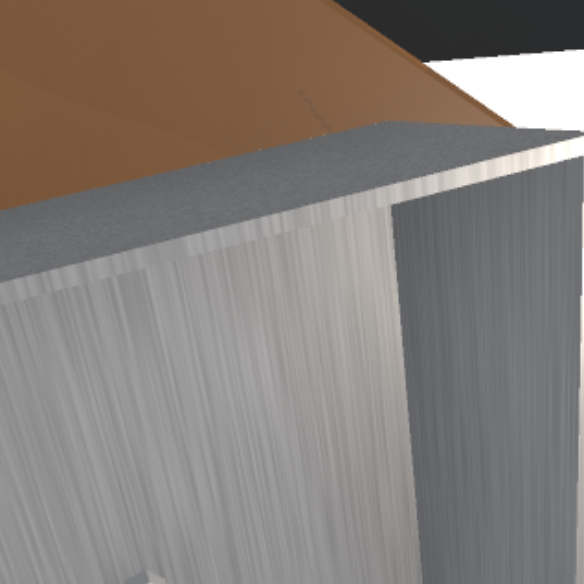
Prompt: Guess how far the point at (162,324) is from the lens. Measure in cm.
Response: 14.8 cm

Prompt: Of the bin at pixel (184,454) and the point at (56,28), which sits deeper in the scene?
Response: the bin at pixel (184,454)

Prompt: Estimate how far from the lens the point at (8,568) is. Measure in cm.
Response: 14.7 cm

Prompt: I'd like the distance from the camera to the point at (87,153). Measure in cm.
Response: 13.8 cm

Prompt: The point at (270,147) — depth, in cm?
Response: 15.2 cm

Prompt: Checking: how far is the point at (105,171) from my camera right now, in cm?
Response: 14.0 cm

